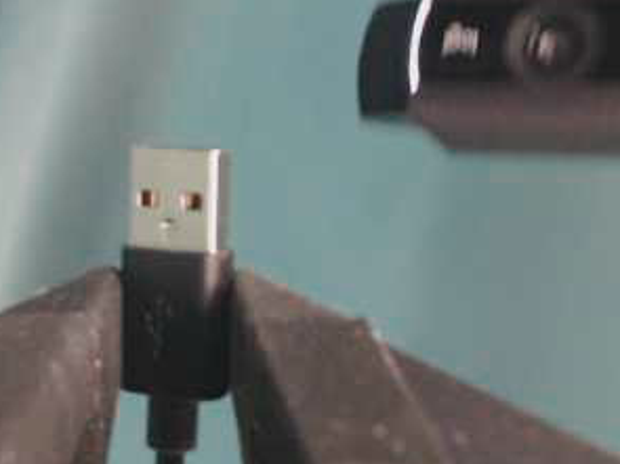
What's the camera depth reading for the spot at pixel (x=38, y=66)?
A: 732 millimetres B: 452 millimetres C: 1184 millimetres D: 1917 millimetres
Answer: B: 452 millimetres
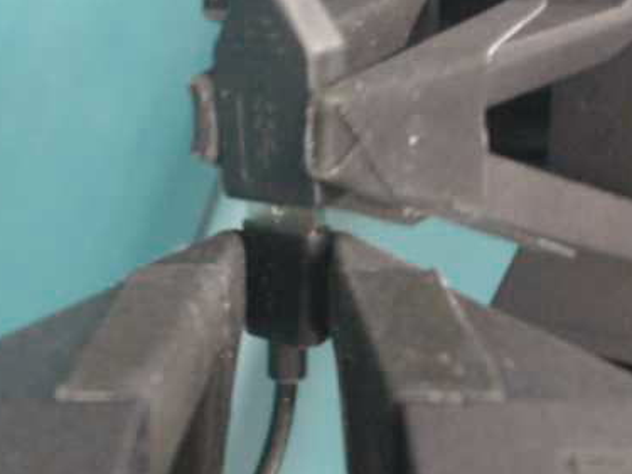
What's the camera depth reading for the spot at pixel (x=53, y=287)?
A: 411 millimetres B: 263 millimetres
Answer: A: 411 millimetres
